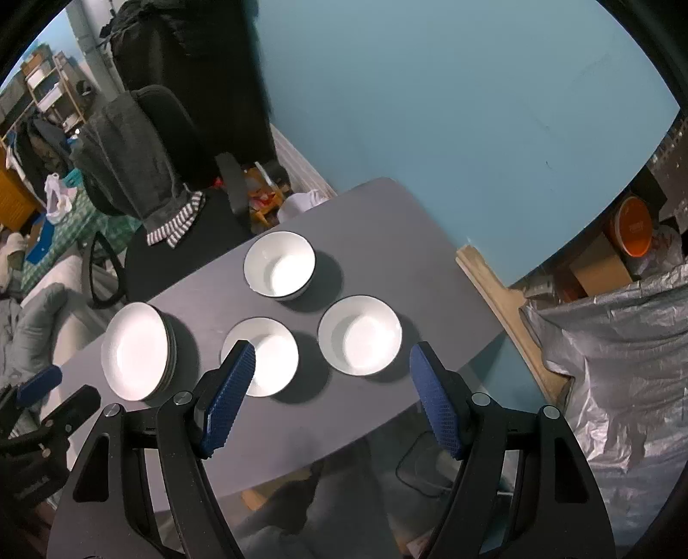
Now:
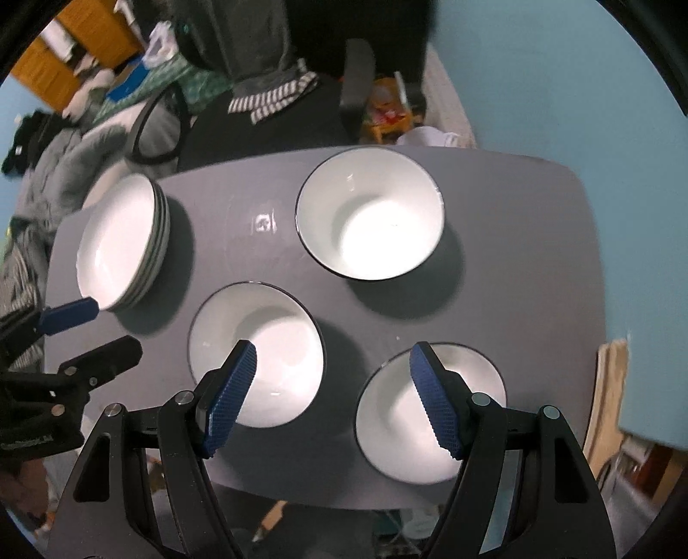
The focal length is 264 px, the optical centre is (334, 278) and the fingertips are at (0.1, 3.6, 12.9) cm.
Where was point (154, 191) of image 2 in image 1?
[154, 307]
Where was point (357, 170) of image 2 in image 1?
[265, 249]
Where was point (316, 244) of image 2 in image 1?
[264, 291]
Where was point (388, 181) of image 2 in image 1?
[283, 247]
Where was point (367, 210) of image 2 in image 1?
[279, 265]
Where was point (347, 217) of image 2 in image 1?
[271, 273]
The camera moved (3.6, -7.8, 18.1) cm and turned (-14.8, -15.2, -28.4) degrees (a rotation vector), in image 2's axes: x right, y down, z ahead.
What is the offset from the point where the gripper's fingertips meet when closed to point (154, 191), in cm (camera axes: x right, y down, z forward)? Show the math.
In image 1: (154, 307)
Lens distortion: large, but it mostly cancels out here
Without the rotation = (154, 307) rotated by (14.8, 15.2, 28.4) degrees = (258, 176)
Parallax in x = 258 - 154 = 104 px
Pixels from centre = 258 - 334 = -76 px
Depth = (focal length × move right - pixels from centre × move ahead) / parallax = (264 × 3.6 - (-76) × 18.1) / 104 = (950.4 - (-1375.6)) / 104 = 2326 / 104 = 22.4 cm
Right of the camera ≈ -19.4 cm
Down from the camera ≈ -9.4 cm
Offset = (right, down, depth) - fingertips = (-19.4, -9.4, 22.4) - (0.1, 3.6, 12.9) = (-19.5, -13.0, 9.5) cm
Between the fingers? no
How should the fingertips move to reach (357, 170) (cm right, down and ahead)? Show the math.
In image 1: (265, 249)
Lens distortion: too large to triangulate
Depth ≈ 21.3 cm
Right of the camera ≈ 2.0 cm
Down from the camera ≈ -9.3 cm
Offset = (right, down, depth) - fingertips = (2.0, -9.3, 21.3) - (0.1, 3.6, 12.9) = (1.9, -12.9, 8.4) cm
Between the fingers? no
